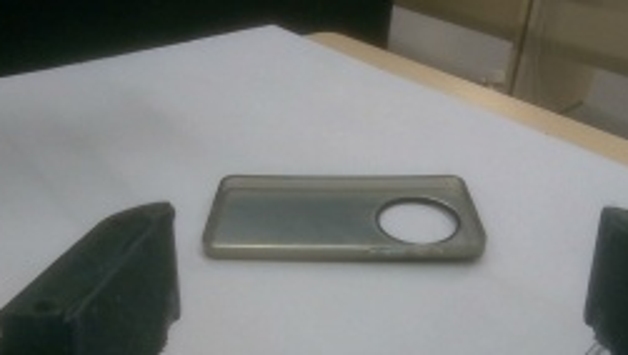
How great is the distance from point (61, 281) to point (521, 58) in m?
1.90

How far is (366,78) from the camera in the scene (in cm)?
56.0

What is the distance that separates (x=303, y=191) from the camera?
374 millimetres

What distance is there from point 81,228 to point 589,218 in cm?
32.0

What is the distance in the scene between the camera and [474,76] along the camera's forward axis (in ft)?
7.92

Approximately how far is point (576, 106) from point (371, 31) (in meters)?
1.09

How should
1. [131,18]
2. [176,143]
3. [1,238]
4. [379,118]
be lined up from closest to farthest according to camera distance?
[1,238] → [176,143] → [379,118] → [131,18]

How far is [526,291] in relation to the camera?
28.6cm

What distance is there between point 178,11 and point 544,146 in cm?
103.5

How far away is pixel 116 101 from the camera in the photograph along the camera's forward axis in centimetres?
49.7

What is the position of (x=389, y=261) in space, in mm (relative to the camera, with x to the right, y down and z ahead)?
(43, 48, 309)

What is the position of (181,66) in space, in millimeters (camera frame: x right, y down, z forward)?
(-138, -116, 578)

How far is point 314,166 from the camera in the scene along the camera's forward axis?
1.331 ft

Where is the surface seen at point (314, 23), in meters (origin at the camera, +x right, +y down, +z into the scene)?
(0.001, -0.480, 1.722)

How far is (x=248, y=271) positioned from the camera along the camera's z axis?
301mm

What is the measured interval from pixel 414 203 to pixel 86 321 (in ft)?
1.02

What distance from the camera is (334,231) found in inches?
13.11

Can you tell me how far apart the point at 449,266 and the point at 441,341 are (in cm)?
5.9

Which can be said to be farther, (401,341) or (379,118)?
(379,118)

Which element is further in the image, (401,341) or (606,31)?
(606,31)

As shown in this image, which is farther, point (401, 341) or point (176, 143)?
point (176, 143)

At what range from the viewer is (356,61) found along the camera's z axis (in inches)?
23.69

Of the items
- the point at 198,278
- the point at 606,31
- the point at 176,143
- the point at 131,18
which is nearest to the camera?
the point at 198,278
